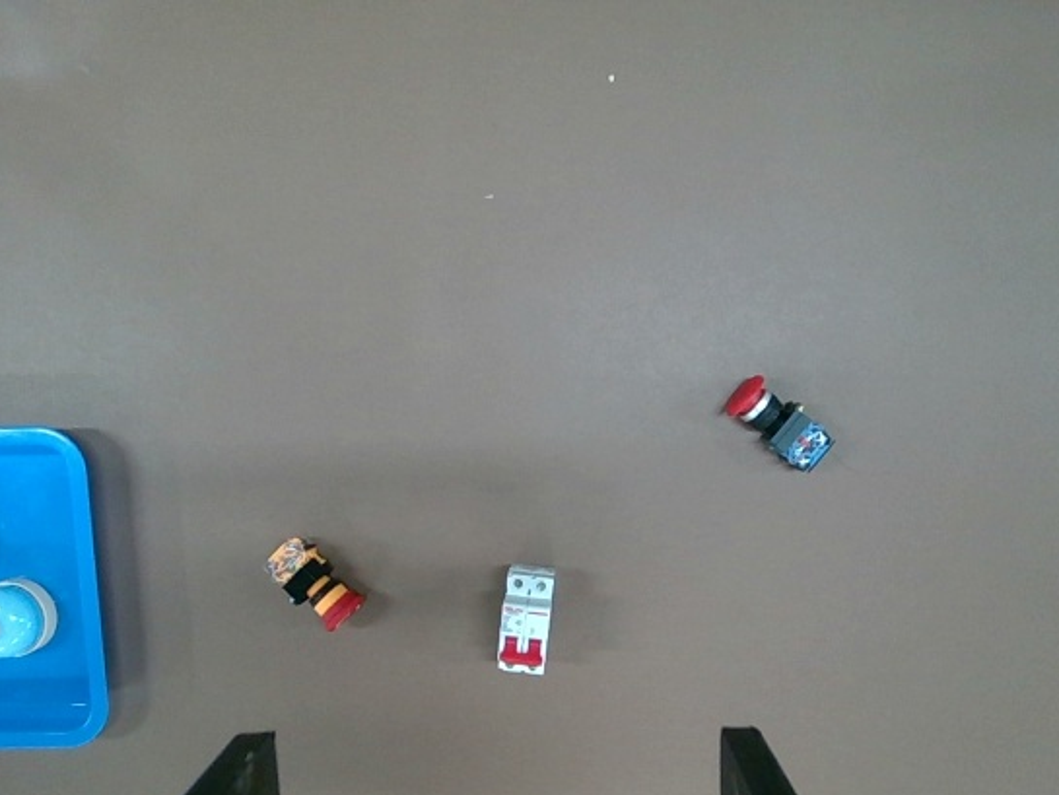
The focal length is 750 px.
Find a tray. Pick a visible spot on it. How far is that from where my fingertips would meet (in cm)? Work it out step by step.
Where the fingertips would meet: pixel (499, 743), depth ≈ 16.4 cm
Tray: pixel (20, 477), depth ≈ 61.5 cm
Forward = object depth - fingertip depth = 61.5 - 16.4 = 45.1 cm
Right of the fingertips ≈ -42.5 cm
Down from the fingertips ≈ -5.3 cm
Distance = √(forward² + right² + down²) = √(45.1² + (-42.5)² + (-5.3)²) = 62.2 cm
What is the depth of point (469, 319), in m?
0.592
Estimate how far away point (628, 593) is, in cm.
61.2
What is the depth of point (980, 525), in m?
0.596
